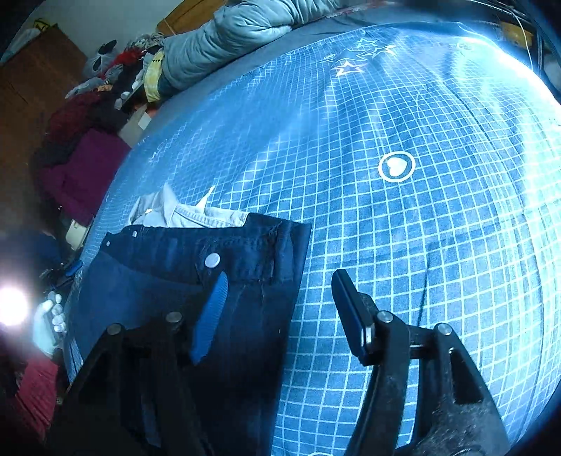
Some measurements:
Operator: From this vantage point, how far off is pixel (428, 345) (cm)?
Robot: About 5.6 cm from the camera.
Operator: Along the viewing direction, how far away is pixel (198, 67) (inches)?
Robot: That's 31.8 in.
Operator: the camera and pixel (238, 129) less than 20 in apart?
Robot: Yep
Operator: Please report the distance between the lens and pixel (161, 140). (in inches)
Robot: 23.1 in.
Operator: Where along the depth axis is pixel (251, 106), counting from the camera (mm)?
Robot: The depth is 375 mm.
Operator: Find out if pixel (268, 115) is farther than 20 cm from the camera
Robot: Yep
